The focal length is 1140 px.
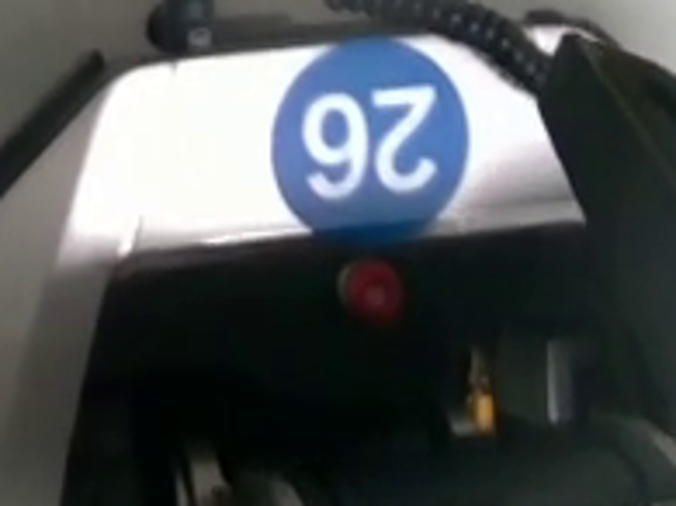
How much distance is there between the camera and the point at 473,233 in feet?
1.90

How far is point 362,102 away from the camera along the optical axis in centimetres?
53.4

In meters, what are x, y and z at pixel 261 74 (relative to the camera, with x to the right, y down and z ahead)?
(-0.033, -0.081, 0.511)

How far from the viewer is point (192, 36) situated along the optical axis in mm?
525

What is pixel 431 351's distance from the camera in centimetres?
59.3

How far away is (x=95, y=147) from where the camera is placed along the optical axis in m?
0.50

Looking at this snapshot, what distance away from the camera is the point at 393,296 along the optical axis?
0.57m

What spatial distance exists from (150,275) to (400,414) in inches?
5.76

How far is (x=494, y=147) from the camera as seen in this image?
56.3cm

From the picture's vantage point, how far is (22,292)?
1.720ft

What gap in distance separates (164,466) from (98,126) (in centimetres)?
18.2

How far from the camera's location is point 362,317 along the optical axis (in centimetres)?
57.4

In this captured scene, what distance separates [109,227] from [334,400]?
147 mm

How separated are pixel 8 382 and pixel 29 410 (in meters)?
0.02

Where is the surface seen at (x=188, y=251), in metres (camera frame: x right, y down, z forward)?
(-0.069, -0.001, 0.538)

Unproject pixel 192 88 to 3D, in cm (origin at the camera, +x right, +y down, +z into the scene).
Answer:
(-6.3, -7.4, 50.3)
